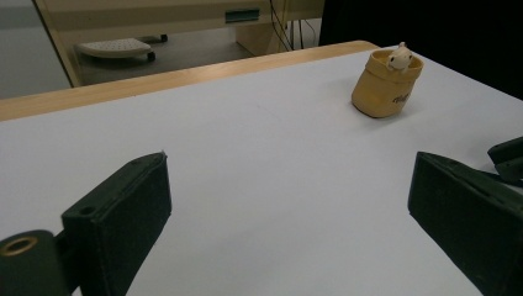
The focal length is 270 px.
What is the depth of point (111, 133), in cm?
32.3
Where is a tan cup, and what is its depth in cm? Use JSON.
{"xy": [381, 90], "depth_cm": 36.7}
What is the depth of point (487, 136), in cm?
38.2
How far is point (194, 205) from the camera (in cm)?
25.6
